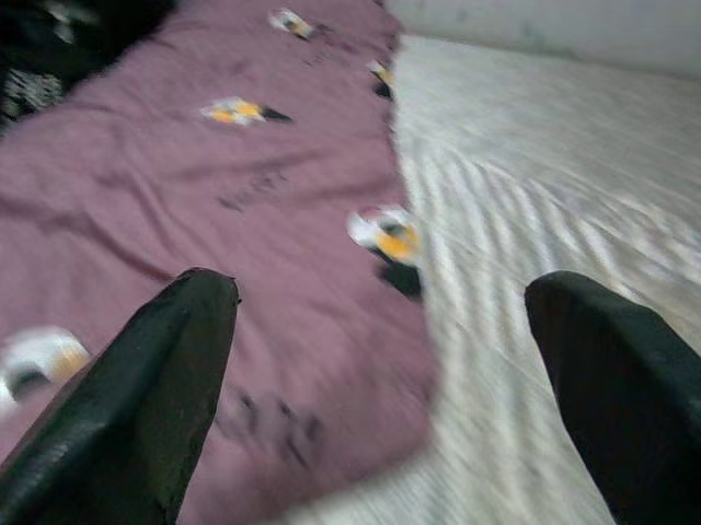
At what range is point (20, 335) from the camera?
0.309m

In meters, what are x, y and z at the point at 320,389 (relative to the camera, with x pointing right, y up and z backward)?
(-0.018, -0.076, -0.258)

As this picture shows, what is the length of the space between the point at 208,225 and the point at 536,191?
17.41 inches

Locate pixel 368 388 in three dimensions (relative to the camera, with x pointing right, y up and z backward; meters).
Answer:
(0.010, -0.082, -0.283)

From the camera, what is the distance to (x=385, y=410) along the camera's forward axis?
0.950ft

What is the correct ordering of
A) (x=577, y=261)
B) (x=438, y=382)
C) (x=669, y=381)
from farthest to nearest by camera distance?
(x=577, y=261)
(x=438, y=382)
(x=669, y=381)

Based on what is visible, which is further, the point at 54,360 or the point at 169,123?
the point at 169,123

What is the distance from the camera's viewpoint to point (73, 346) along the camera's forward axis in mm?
300

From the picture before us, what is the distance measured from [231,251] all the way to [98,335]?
0.135 meters

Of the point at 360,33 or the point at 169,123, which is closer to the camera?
the point at 169,123

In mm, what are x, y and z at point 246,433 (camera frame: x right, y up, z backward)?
(-55, -92, -235)

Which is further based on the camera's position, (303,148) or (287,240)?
(303,148)

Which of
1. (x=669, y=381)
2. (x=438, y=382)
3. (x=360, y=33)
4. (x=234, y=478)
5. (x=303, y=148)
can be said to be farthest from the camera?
(x=360, y=33)

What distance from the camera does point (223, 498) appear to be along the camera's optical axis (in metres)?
0.225

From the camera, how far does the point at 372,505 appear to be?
280mm

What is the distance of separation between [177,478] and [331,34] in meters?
1.067

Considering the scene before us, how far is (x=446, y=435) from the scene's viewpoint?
1.063 feet

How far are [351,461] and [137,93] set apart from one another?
647 mm

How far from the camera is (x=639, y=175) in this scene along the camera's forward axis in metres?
0.706

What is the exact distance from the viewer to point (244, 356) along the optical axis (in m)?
0.264

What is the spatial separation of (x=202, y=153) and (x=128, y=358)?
52.1 centimetres

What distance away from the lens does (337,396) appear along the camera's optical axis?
263 mm

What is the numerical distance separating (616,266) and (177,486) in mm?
549
